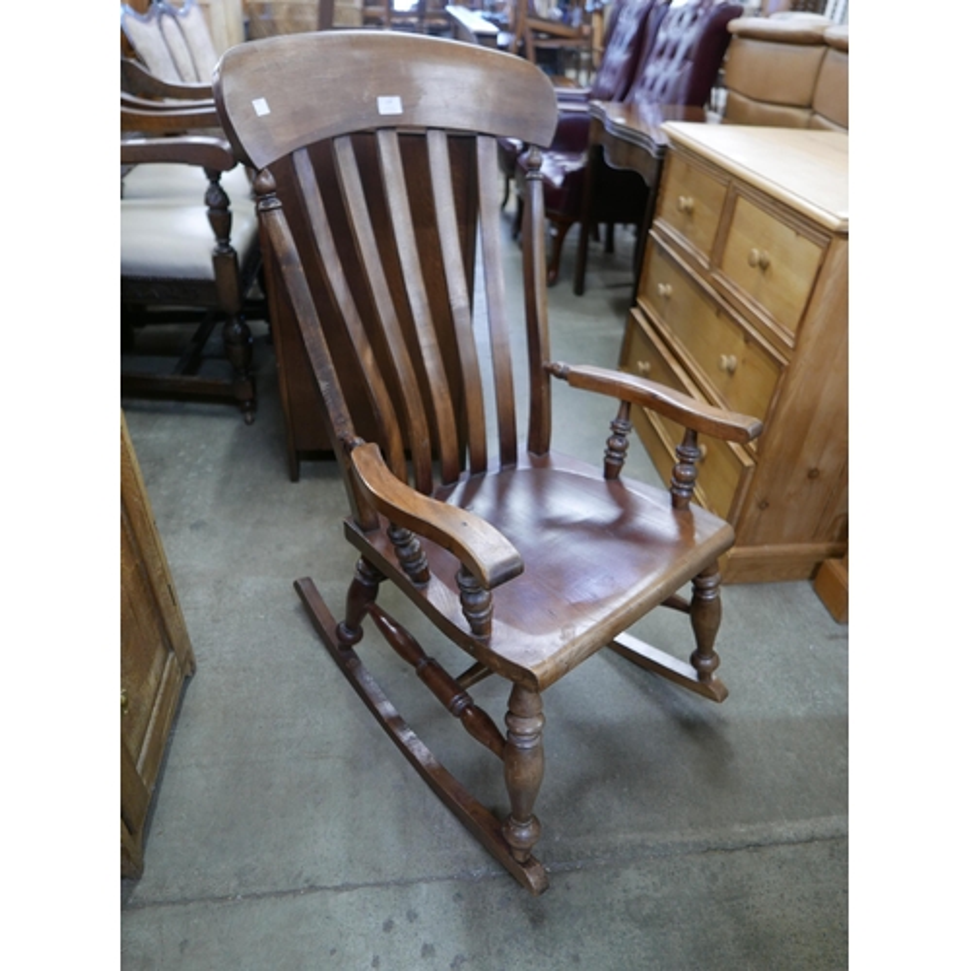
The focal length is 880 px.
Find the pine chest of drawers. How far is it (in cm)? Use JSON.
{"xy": [752, 333], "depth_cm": 141.3}
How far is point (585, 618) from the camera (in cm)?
99.0
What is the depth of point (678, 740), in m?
1.289
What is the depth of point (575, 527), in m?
1.136
